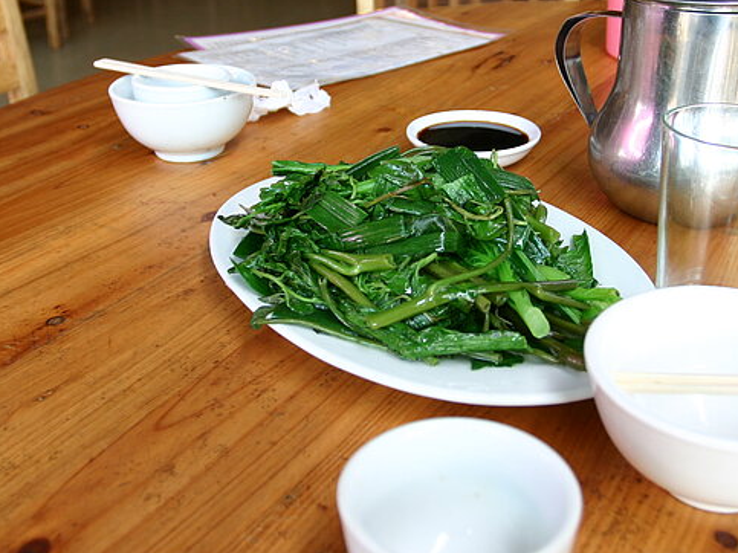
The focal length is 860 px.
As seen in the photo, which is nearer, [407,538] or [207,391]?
[407,538]

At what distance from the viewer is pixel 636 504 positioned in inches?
20.3

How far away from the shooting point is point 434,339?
599 mm

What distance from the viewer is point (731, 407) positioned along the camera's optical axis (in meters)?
0.53

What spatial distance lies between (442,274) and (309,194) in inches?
5.8

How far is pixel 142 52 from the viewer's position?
426cm

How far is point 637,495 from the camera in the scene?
52 centimetres

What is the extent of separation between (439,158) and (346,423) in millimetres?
241

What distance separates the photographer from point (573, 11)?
1.59 m

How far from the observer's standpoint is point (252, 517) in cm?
51

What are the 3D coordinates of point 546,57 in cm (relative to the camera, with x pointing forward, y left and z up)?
(134, -28, 35)

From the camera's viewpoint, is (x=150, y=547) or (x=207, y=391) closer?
(x=150, y=547)

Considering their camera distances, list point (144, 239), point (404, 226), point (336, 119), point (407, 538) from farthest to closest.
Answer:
point (336, 119), point (144, 239), point (404, 226), point (407, 538)

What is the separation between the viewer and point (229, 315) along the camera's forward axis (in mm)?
706

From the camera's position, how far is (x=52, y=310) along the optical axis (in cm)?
72

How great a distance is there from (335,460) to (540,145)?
579 mm

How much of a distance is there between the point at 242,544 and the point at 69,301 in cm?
33

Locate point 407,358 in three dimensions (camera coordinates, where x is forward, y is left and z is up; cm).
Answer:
(60, -3, -6)

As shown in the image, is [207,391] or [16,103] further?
[16,103]

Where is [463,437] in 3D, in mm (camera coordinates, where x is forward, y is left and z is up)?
(461, -50, -85)

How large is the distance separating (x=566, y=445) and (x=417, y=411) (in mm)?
101

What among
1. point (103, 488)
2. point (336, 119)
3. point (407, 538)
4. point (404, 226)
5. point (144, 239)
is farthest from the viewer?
point (336, 119)

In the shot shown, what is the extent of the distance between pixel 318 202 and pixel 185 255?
0.57 feet
